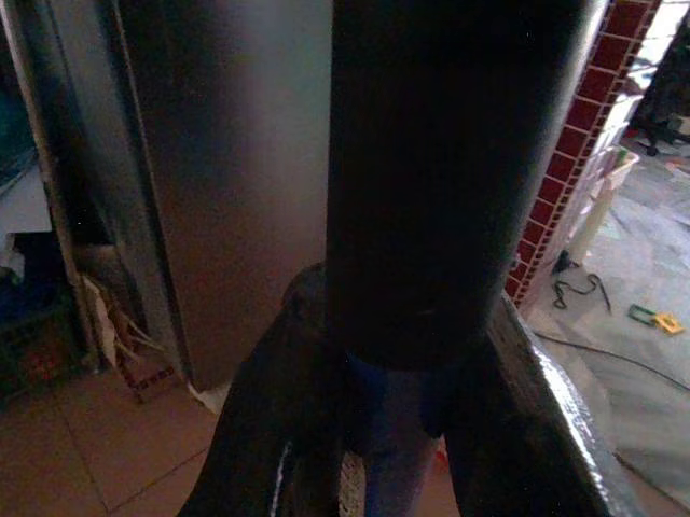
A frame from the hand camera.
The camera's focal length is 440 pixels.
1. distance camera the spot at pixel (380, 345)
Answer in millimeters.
63 millimeters
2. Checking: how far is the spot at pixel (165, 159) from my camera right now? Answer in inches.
23.4 inches
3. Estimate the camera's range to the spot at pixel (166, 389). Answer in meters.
0.966 meters
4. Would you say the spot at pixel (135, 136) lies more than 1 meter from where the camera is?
No
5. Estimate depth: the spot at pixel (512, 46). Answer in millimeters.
62 millimeters
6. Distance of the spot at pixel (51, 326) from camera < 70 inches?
Yes
